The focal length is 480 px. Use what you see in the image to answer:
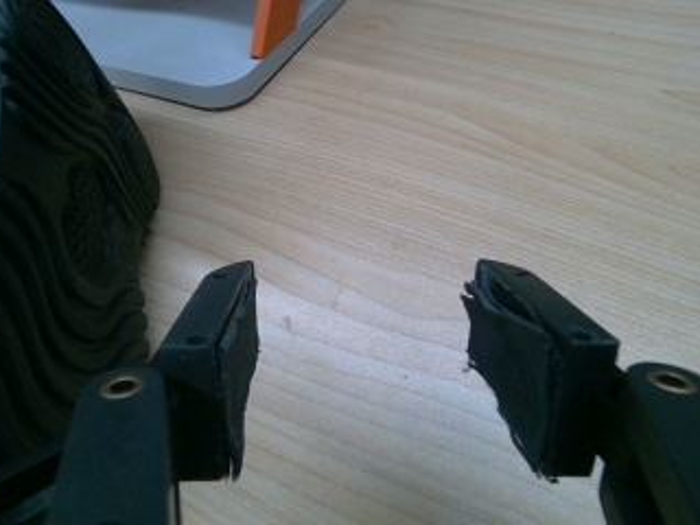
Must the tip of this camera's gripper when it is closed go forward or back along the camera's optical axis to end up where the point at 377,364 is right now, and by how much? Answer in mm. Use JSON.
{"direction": "forward", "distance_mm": 44}

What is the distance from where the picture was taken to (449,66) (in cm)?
25.6

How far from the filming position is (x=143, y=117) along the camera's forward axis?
0.241 meters

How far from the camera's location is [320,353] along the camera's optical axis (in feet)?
0.522

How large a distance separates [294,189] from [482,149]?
0.086 m

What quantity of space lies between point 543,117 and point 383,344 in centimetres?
14.2

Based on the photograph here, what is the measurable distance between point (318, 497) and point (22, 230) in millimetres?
103

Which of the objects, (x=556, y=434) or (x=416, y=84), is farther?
(x=416, y=84)

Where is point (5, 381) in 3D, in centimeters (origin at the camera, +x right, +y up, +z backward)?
(-7.2, -2.5, -9.5)

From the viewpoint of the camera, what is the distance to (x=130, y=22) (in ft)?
0.912

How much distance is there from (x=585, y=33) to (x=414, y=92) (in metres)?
0.111

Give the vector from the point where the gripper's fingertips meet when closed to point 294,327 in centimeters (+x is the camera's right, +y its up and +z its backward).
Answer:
(-2.2, -1.6, -5.3)

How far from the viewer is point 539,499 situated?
0.433 feet

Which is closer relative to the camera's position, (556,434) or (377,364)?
(556,434)

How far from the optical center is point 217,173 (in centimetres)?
21.2

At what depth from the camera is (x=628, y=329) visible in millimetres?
162

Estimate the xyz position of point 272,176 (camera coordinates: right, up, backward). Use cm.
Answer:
(-3.5, 3.9, -21.1)

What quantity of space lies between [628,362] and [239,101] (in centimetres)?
20.2

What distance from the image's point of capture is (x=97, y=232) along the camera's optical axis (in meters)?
0.141

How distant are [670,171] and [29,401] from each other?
0.239m

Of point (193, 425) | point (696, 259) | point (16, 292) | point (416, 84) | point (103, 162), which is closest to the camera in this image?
point (193, 425)

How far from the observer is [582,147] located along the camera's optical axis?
8.48 inches

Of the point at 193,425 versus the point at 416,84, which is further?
the point at 416,84

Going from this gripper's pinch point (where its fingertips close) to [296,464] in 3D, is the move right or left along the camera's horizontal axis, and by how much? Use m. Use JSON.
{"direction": "left", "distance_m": 0.019}

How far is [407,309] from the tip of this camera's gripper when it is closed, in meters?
0.059

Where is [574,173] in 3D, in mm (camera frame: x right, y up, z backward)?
(95, 38, -206)

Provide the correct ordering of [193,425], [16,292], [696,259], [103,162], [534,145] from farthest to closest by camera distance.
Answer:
[534,145] > [696,259] > [103,162] > [16,292] > [193,425]
